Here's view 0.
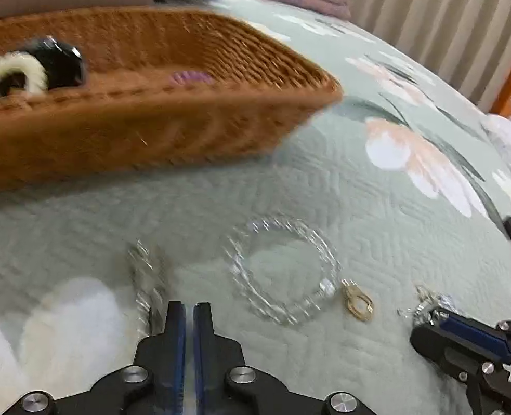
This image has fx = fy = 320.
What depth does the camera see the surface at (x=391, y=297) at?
0.164 metres
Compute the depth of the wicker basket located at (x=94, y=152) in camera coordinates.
0.140 metres
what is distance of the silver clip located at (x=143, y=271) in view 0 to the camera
0.131 metres
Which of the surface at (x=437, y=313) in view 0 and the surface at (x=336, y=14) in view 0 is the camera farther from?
the surface at (x=336, y=14) in view 0
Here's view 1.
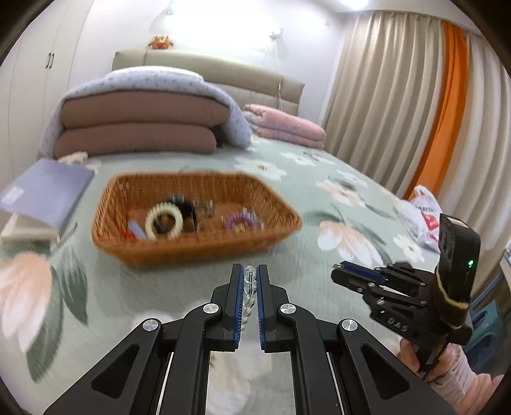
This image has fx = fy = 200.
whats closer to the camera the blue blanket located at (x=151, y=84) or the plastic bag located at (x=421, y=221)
the blue blanket
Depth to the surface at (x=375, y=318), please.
0.127 metres
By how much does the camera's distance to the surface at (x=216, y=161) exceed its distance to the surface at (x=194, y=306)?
0.434 metres
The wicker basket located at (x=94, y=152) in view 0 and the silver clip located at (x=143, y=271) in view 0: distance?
0.064 metres
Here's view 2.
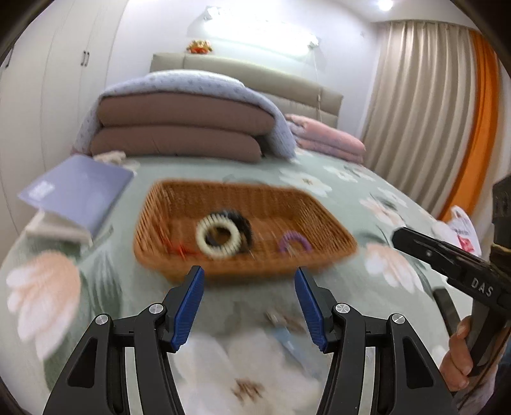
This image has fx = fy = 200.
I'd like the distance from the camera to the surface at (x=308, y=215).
0.355 metres
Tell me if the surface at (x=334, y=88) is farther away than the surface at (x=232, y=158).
yes
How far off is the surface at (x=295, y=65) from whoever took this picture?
1.518 metres
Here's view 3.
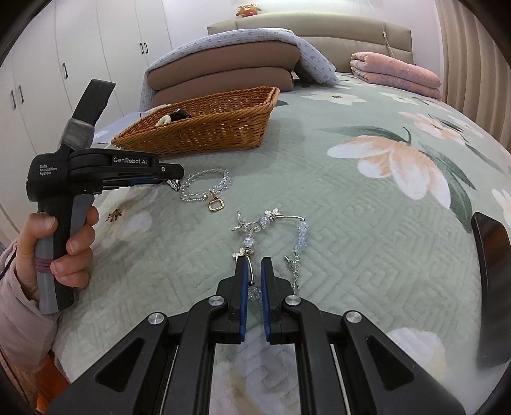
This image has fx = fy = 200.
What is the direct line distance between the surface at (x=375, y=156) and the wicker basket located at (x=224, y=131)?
0.201 metres
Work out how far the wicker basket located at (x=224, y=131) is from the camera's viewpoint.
0.235 metres
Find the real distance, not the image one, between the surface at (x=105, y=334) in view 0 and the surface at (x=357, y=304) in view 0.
0.120 metres
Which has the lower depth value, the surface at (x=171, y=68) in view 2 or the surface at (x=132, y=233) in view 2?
the surface at (x=132, y=233) in view 2
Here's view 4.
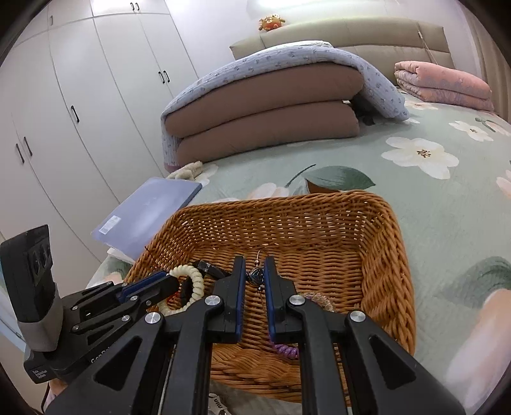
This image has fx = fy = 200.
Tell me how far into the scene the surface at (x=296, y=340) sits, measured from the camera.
0.066 metres
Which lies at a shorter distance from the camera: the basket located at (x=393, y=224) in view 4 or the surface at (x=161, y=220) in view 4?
the basket located at (x=393, y=224) in view 4
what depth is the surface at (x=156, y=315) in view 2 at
0.069 metres
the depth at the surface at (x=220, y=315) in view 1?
0.077 metres
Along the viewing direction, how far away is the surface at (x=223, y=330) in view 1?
0.072 metres
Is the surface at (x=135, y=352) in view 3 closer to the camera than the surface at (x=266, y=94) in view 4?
yes
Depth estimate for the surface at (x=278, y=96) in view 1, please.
1.702 metres
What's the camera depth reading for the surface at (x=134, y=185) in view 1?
0.297 metres
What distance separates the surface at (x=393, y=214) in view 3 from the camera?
0.144 metres
